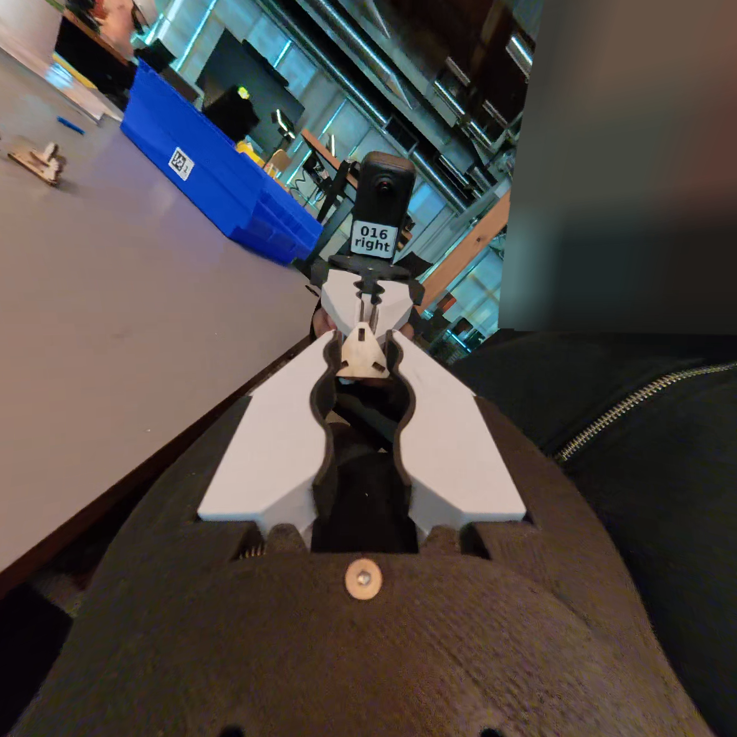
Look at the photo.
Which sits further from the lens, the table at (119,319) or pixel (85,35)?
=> Pixel (85,35)
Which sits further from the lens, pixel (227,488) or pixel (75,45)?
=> Pixel (75,45)
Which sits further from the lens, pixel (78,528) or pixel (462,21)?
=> Pixel (462,21)
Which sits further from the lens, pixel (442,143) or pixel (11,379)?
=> Pixel (442,143)
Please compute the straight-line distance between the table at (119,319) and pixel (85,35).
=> 255 centimeters
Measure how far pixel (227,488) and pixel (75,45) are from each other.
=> 276 centimeters
